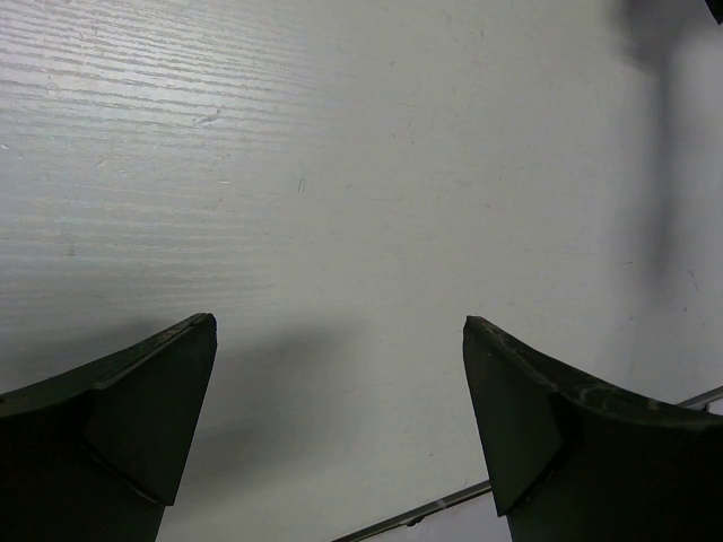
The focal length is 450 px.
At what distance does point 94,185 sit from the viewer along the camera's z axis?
16.5cm

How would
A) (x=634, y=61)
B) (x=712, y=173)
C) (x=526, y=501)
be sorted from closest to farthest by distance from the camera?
(x=526, y=501) → (x=634, y=61) → (x=712, y=173)

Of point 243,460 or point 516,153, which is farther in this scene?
point 516,153

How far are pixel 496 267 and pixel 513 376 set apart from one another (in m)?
0.19

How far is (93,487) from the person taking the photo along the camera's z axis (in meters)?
0.08

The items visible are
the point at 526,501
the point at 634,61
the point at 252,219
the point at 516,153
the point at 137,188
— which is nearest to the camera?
the point at 526,501

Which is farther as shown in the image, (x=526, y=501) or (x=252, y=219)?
(x=252, y=219)

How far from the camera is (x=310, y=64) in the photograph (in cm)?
19.9

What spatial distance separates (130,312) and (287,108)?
11.0 centimetres

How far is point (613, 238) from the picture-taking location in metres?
0.35

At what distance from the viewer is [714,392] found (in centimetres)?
51.1

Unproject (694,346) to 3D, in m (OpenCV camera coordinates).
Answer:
(0.357, 0.074, 0.459)

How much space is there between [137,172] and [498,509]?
0.17m

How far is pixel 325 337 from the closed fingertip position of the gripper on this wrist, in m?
0.08

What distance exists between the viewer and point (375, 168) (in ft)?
0.74

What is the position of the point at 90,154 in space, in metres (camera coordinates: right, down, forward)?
(-0.097, -0.045, 0.163)

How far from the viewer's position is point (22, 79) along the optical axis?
149mm

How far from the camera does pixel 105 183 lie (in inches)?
6.56

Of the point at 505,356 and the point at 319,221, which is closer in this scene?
the point at 505,356

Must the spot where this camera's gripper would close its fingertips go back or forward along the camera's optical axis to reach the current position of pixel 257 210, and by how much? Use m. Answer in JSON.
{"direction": "forward", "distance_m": 0.049}

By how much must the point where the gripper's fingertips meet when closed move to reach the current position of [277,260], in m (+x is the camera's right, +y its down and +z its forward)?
(-0.030, -0.024, 0.058)

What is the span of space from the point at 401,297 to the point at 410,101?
105 mm

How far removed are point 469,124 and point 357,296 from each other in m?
0.12

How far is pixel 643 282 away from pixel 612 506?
1.261ft

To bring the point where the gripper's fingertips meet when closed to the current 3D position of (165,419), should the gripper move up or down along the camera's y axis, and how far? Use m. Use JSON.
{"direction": "down", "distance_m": 0.020}

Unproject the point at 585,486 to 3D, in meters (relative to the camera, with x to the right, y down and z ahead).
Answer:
(0.037, 0.033, 0.070)

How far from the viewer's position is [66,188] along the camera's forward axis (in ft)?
0.53
